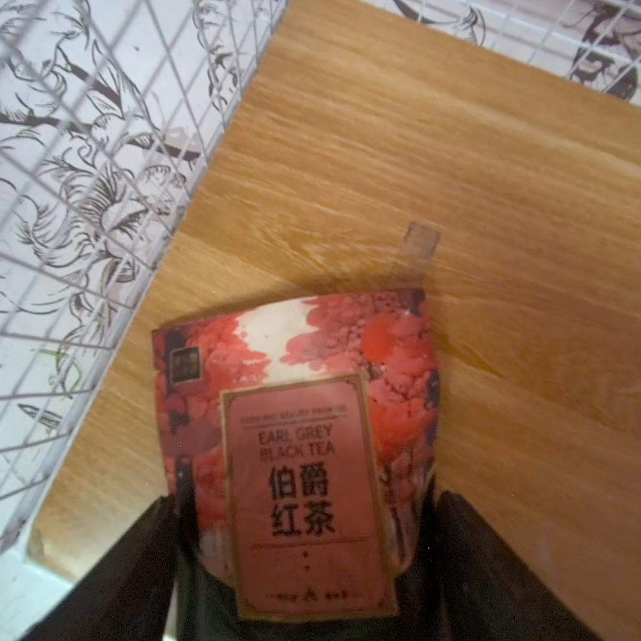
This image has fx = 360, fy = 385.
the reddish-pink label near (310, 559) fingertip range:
1.7 centimeters.
